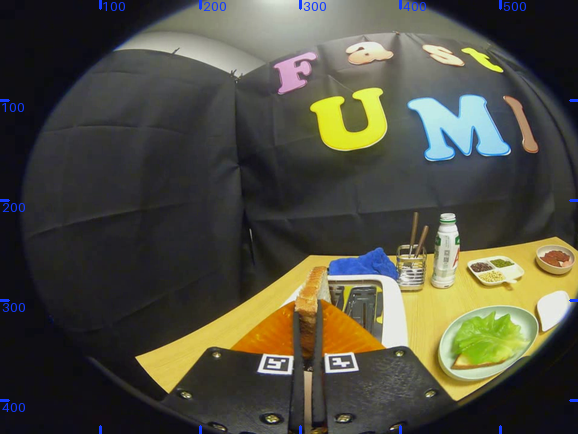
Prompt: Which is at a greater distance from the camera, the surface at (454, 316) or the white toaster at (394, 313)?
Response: the surface at (454, 316)

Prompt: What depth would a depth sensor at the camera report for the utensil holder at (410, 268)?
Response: 15.7 inches

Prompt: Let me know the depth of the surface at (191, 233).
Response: 27.2 inches

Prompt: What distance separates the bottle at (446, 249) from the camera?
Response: 12.7 inches

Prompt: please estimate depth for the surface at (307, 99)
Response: 26.8 inches

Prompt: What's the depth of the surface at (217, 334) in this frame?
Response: 13.5 inches

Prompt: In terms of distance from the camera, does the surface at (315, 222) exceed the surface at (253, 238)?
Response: no

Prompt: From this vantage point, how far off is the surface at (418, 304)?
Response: 12.4 inches

